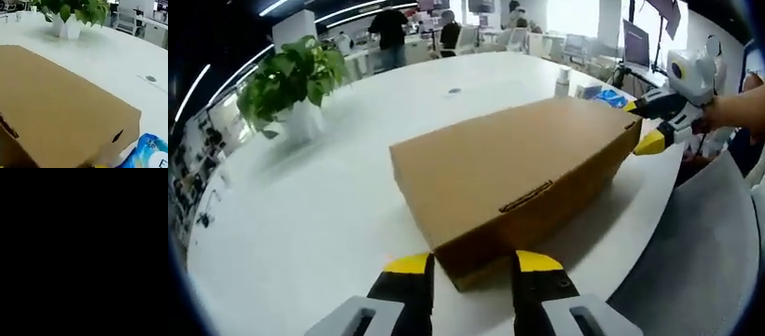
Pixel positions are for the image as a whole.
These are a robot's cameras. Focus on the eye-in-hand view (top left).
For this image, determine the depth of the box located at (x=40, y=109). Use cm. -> 13 cm.
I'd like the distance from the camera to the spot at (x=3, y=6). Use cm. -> 494 cm.
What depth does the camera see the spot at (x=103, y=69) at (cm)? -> 50 cm.
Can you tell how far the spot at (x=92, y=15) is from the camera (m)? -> 0.69 m.
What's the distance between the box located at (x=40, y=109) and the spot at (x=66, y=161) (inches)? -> 2 in.
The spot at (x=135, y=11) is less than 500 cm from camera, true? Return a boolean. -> True
